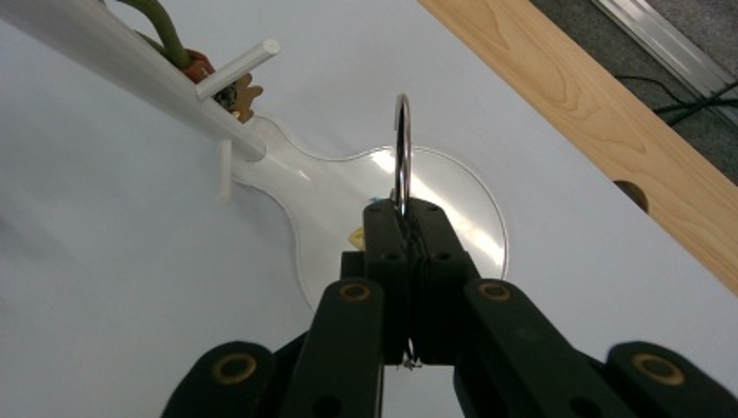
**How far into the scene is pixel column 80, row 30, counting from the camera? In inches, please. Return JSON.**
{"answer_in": 4.4}

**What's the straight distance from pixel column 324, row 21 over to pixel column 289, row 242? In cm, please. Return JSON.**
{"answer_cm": 18.9}

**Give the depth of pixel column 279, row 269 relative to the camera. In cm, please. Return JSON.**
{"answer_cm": 31.3}

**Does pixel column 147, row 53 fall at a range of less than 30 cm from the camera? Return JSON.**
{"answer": true}

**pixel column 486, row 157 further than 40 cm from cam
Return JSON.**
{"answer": false}

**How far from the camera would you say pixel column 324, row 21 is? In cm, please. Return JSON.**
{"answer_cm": 31.9}

